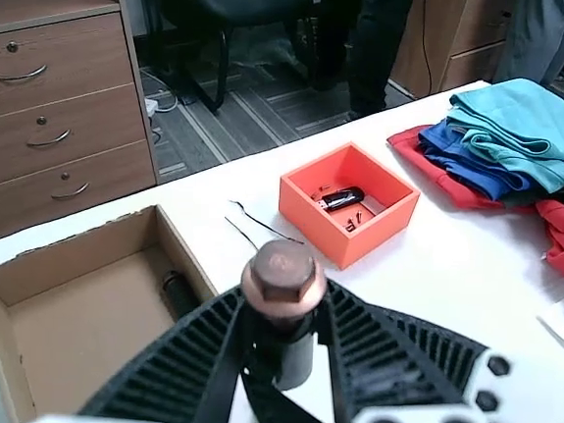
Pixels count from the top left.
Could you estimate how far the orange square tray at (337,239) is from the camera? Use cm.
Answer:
40.2 cm
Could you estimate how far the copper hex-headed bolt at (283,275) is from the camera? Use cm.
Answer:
12.0 cm
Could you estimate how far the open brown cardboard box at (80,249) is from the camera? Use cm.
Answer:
38.3 cm
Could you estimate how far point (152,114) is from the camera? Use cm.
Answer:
160.9 cm
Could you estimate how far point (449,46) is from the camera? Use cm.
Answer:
162.1 cm
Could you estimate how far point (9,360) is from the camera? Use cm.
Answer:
31.7 cm
